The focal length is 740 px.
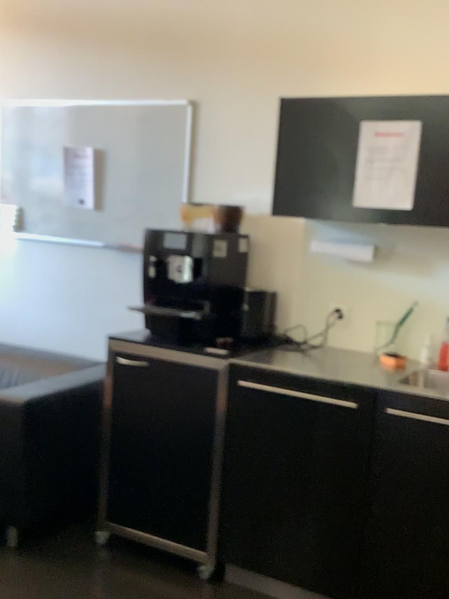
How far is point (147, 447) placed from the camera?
9.64 ft

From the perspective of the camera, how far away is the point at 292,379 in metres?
2.59

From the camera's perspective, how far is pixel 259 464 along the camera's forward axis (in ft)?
8.77

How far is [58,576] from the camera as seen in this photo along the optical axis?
278cm

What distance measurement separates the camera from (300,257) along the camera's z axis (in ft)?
10.5

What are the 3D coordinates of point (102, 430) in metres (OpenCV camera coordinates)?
(-0.51, 0.55, 3.05)

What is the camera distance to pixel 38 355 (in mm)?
3947

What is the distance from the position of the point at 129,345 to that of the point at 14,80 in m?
1.78

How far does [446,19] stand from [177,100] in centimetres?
122

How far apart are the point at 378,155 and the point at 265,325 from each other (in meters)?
0.95

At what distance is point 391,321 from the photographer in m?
3.02

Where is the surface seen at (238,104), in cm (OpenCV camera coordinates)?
(6, -86, 329)

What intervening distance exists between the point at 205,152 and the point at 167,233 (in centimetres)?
49

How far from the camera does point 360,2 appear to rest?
9.82 feet

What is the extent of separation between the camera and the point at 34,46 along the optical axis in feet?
12.6

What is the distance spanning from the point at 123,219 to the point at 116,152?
33cm

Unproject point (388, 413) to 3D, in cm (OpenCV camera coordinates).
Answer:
(54, 38, 242)
